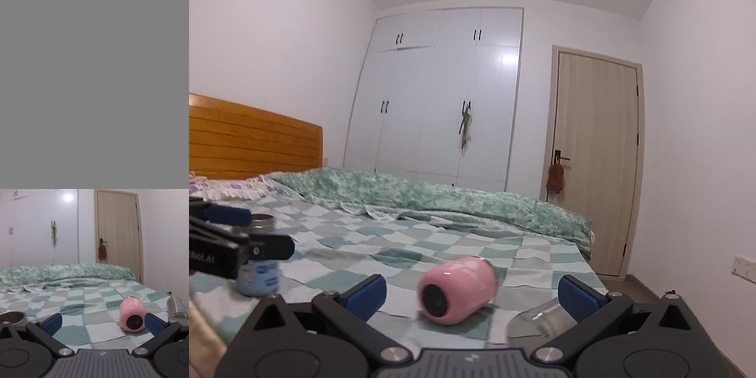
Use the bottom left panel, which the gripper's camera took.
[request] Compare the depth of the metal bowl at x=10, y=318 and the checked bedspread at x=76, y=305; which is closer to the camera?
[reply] metal bowl
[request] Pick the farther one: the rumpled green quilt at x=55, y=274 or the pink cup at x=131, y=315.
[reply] rumpled green quilt
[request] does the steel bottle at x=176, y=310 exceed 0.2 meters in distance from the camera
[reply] Yes.
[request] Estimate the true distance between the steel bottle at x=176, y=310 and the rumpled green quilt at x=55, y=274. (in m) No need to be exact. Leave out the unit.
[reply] 1.0
